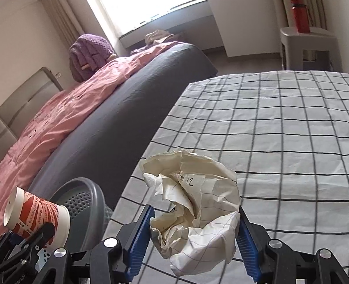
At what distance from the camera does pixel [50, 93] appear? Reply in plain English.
Seen from the camera, pixel [50, 93] lies at a depth of 193.8 centimetres.
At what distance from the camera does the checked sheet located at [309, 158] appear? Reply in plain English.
Seen from the camera, the checked sheet located at [309, 158] lies at a depth of 18.9 centimetres.
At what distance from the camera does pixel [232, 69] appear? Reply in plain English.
Seen from the camera, pixel [232, 69] lies at a depth of 155.2 centimetres.
